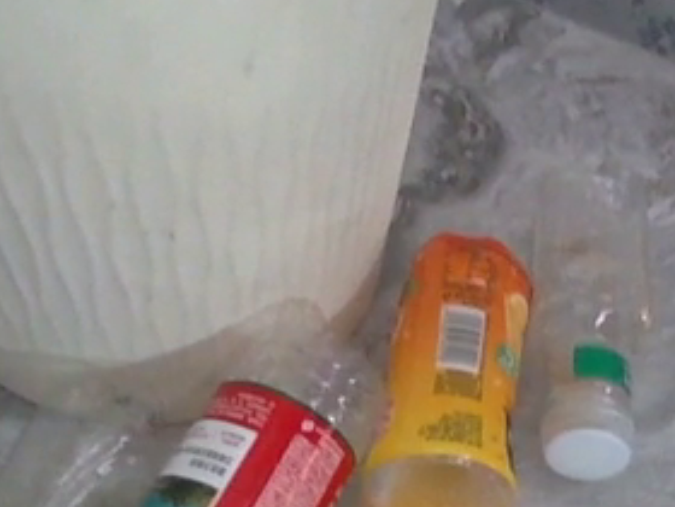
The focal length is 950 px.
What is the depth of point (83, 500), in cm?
37.1
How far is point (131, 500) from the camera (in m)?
0.37
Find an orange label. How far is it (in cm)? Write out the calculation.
Pixel: (456, 356)
Opposite edges: (392, 349), (520, 361)
Size in the image = √((520 − 392)² + (361 − 349)²) = 129 px
True size ≈ 5.6 cm
Distance = focal length × true size / size in the image = 950 × 5.6 / 129 = 41.2 cm
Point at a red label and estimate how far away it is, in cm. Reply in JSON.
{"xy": [280, 496], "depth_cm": 33.6}
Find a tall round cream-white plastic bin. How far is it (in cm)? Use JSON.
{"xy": [128, 109], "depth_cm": 28.6}
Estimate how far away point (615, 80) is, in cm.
67.1
